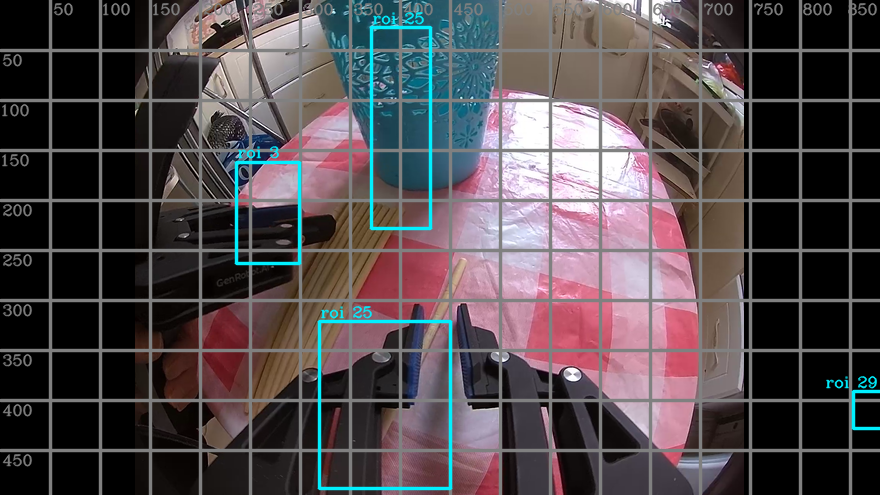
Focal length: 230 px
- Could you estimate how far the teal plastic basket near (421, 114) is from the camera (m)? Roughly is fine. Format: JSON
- {"estimate_m": 0.12}
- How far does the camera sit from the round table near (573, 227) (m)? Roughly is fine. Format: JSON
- {"estimate_m": 0.16}
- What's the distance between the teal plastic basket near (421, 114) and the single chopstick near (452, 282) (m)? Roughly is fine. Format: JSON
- {"estimate_m": 0.11}
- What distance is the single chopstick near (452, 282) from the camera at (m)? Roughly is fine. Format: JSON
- {"estimate_m": 0.14}
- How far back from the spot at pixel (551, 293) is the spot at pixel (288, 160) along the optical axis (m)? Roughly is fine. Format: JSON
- {"estimate_m": 0.10}
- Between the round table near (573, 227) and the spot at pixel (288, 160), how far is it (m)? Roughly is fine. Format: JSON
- {"estimate_m": 0.32}
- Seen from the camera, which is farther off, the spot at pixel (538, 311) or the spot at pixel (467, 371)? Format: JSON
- {"estimate": "spot at pixel (538, 311)"}
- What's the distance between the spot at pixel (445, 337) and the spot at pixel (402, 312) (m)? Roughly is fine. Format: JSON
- {"estimate_m": 0.03}
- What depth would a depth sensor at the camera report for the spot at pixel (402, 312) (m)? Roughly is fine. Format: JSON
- {"estimate_m": 0.13}
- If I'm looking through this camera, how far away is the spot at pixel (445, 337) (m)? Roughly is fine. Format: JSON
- {"estimate_m": 0.12}
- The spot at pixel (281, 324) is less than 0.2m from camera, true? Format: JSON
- {"estimate": true}
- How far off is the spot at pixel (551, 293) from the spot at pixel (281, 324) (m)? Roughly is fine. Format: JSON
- {"estimate_m": 0.18}
